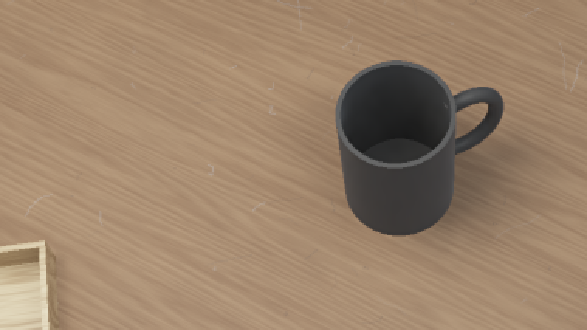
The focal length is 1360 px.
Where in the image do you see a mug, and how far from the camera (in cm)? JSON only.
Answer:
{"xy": [405, 130], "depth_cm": 89.1}

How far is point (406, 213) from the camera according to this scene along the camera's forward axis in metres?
0.843

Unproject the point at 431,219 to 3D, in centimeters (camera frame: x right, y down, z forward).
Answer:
(8.8, 3.5, 86.6)

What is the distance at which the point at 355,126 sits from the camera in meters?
0.858

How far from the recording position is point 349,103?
825 mm

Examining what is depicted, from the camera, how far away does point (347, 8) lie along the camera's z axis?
955 mm

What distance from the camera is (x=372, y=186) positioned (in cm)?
81.6

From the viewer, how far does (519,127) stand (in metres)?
0.902

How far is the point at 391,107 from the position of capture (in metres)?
0.863

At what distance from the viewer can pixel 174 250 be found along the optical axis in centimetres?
88.7
